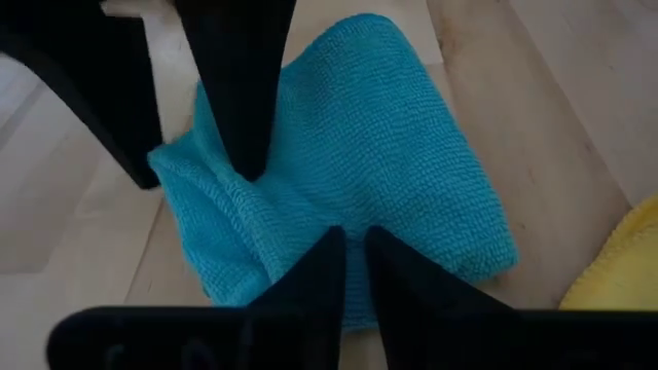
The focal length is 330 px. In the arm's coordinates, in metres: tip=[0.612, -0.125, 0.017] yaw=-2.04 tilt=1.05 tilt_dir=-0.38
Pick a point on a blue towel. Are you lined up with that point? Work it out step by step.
Blue towel: at (350, 163)
Where the gripper would land, going straight down: (364, 257)
Offset right in the picture ≈ -0.002 m
Offset up in the picture ≈ 0.028 m
Picture right, in the arm's axes = (cos(yaw), sin(yaw)) = (cos(-2.04), sin(-2.04)) = (-0.452, -0.892)
Picture up, in the arm's axes = (-sin(yaw), cos(yaw)) = (0.892, -0.452)
Move = offset right * picture right + offset up * picture up = -0.002 * (-0.452, -0.892) + 0.028 * (0.892, -0.452) = (0.026, -0.011) m
Target = tip + move = (0.612, -0.125) + (0.026, -0.011) = (0.638, -0.136) m
Distance to move = sqrt(0.026^2 + (-0.011)^2) = 0.028 m
Lined up (within 0.02 m)? 0.028 >= 0.02, so no
